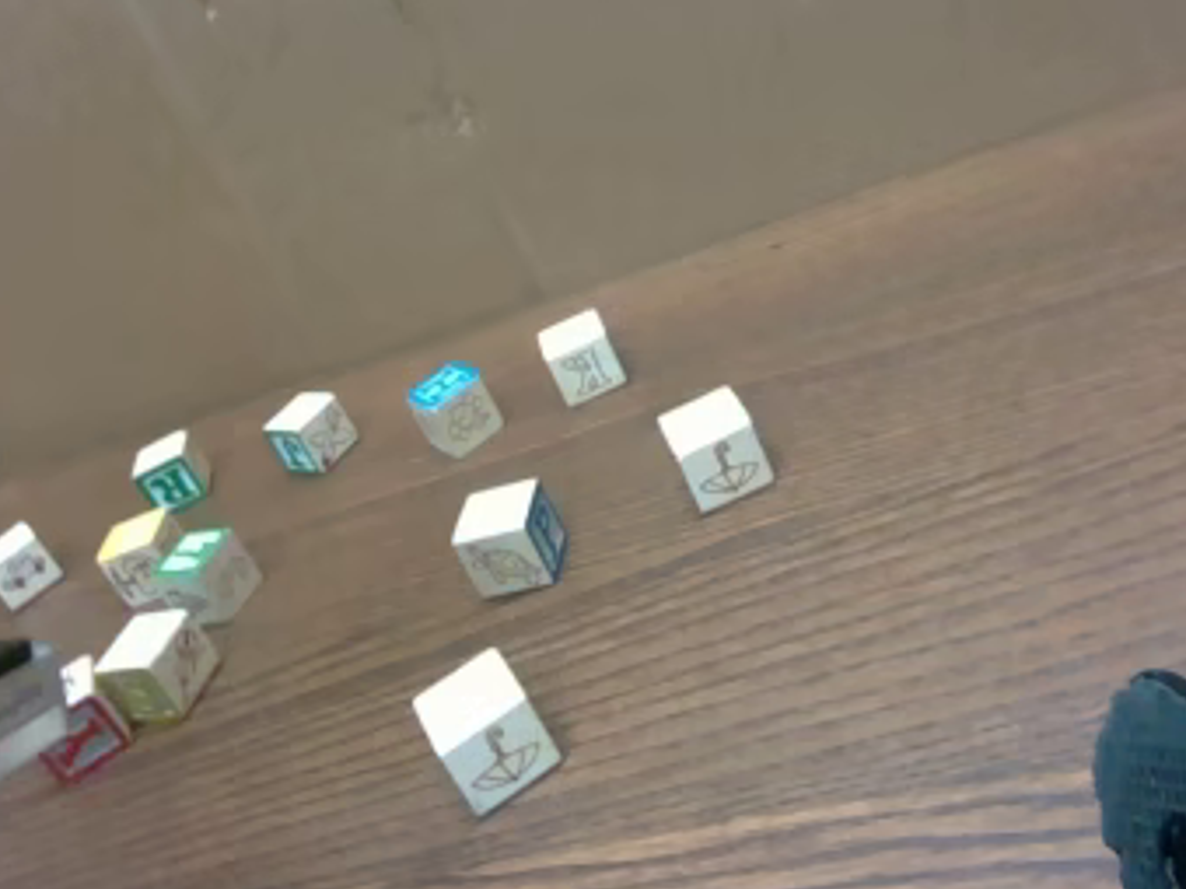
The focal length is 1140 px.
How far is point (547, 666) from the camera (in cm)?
38.6
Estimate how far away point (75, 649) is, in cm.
53.4
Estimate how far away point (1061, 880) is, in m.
0.252
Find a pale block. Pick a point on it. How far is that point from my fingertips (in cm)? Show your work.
Where the fingertips would meet: at (557, 730), depth ≈ 9.5 cm
Pale block: at (495, 750), depth ≈ 33.3 cm
Ahead = object depth − fingertip depth = 33.3 − 9.5 = 23.8 cm
Right of the fingertips ≈ -1.9 cm
Down from the fingertips ≈ 9.3 cm
Straight-line distance = √(ahead² + right² + down²) = √(23.8² + (-1.9)² + 9.3²) = 25.6 cm
